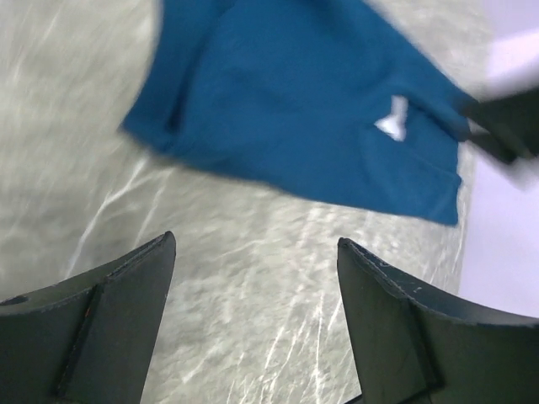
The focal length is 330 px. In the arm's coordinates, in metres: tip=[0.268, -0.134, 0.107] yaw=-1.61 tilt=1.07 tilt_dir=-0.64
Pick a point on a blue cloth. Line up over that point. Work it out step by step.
Blue cloth: at (268, 92)
Going straight down, the gripper lands at: (153, 221)
Offset right in the picture ≈ 0.084 m
Offset up in the picture ≈ 0.096 m
Picture right, in the arm's axes = (cos(yaw), sin(yaw)) = (cos(-1.61), sin(-1.61)) = (-0.039, -0.999)
Picture up, in the arm's axes = (-sin(yaw), cos(yaw)) = (0.999, -0.039)
Move = offset right × picture right + offset up × picture up = 0.084 × (-0.039, -0.999) + 0.096 × (0.999, -0.039) = (0.093, -0.088) m
New position = tip + move = (0.268, -0.134) + (0.093, -0.088) = (0.361, -0.222) m
Distance to move = √(0.093² + (-0.088)²) = 0.128 m
Already lined up (within 0.02 m)? 0.128 ≥ 0.02, so no
